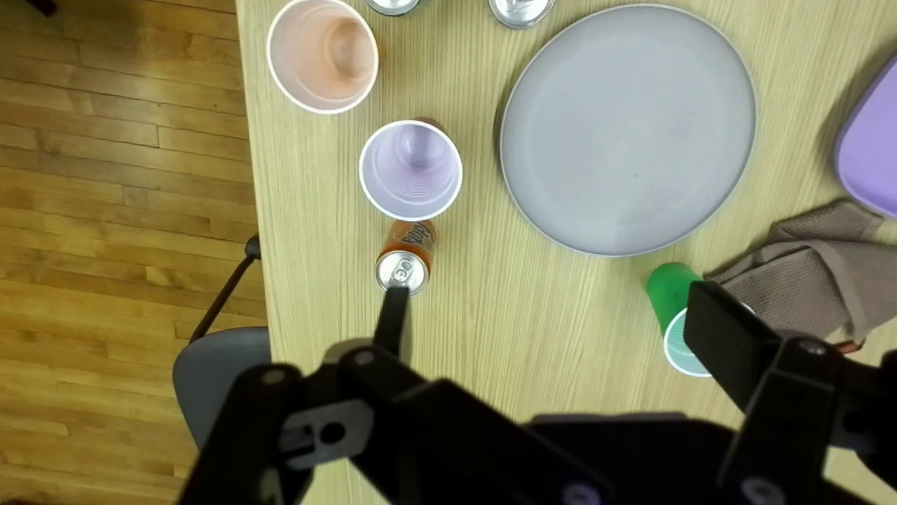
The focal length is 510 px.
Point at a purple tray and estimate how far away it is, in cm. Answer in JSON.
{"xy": [867, 142], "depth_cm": 53.5}
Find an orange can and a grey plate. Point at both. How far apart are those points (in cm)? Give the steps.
Orange can: at (406, 254), depth ~ 51.2 cm
Grey plate: at (631, 121), depth ~ 54.2 cm
Gap in the image plane ~ 27.3 cm
Depth gap = 54.2 - 51.2 = 3.0 cm
Straight-line distance = sqrt(gap in the image plane**2 + depth gap**2) = sqrt(27.3**2 + 3.0**2) = 27.5 cm
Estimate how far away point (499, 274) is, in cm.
62.0
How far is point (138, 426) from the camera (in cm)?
180.9
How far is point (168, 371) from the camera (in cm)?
171.0
